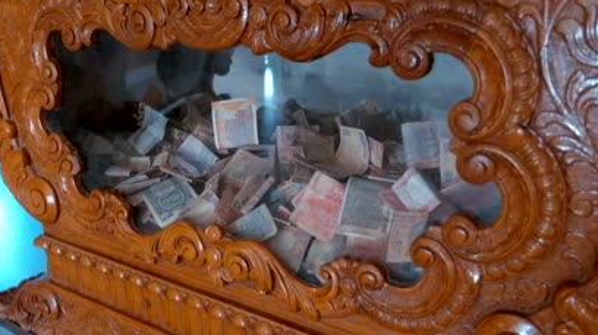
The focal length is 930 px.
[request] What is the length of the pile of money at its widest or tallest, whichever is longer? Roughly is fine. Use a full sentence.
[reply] End to end, the pile of money spans about 0.51 meters.
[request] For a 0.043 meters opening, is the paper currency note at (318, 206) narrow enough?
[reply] Nope.
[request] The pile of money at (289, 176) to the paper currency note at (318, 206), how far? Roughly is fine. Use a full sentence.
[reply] From the pile of money at (289, 176) to the paper currency note at (318, 206) it is 0.09 meters.
